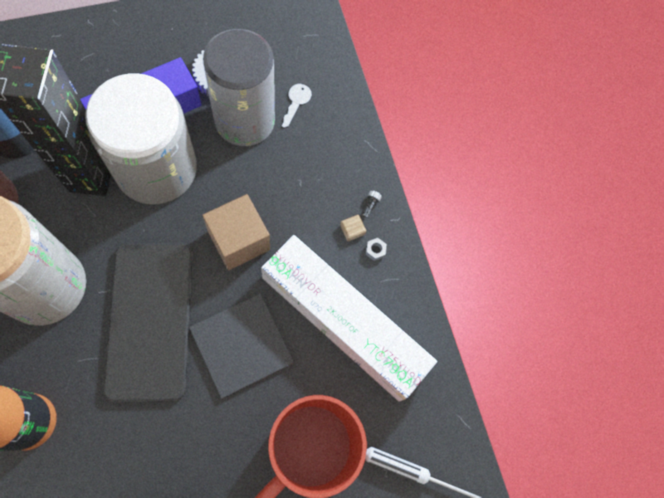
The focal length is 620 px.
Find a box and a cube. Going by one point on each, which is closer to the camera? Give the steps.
Box: pixel (51, 117), depth ≈ 49.7 cm
Cube: pixel (237, 231), depth ≈ 60.2 cm
Compare the depths: 49.7 < 60.2
Closer to the camera: box
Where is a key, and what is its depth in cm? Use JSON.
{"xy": [297, 100], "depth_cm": 70.3}
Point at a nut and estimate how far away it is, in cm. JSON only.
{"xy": [378, 244], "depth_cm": 65.5}
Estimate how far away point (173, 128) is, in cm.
55.5
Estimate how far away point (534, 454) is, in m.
1.32
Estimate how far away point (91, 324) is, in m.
0.61
